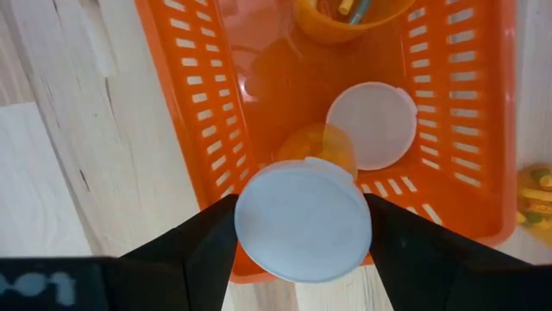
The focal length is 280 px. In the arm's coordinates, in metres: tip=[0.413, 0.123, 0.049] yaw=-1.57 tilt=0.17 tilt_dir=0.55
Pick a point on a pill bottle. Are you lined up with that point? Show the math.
Pill bottle: pixel (301, 219)
Going straight down, the gripper lands at: (304, 206)
Offset right in the picture ≈ -0.001 m
Offset up in the picture ≈ 0.008 m (measured in the arm's xy plane; from this camera angle, the point appears below the landing spot)
Picture right, in the arm's axes = (cos(yaw), sin(yaw)) = (cos(-1.57), sin(-1.57)) = (0.001, -1.000)
Picture up, in the arm's axes = (-sin(yaw), cos(yaw)) = (1.000, 0.001)
Move = offset right × picture right + offset up × picture up = -0.001 × (0.001, -1.000) + 0.008 × (1.000, 0.001) = (0.008, 0.001) m
Target = tip + move = (0.413, 0.123) + (0.008, 0.001) = (0.421, 0.124) m
Distance to move = √(0.008² + 0.001²) = 0.008 m
Lined up (within 0.02 m)? 0.008 < 0.02, so yes
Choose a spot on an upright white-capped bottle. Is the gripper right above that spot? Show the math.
Upright white-capped bottle: pixel (371, 125)
Going straight down, the gripper lands at: (304, 206)
Offset right in the picture ≈ 0.033 m
Offset up in the picture ≈ 0.028 m
Picture right, in the arm's axes = (cos(yaw), sin(yaw)) = (cos(-1.57), sin(-1.57)) = (0.001, -1.000)
Picture up, in the arm's axes = (-sin(yaw), cos(yaw)) = (1.000, 0.001)
Move = offset right × picture right + offset up × picture up = 0.033 × (0.001, -1.000) + 0.028 × (1.000, 0.001) = (0.028, -0.033) m
Target = tip + move = (0.413, 0.123) + (0.028, -0.033) = (0.441, 0.090) m
Distance to move = √(0.028² + (-0.033)²) = 0.043 m
Lined up (within 0.02 m)? 0.043 ≥ 0.02, so no
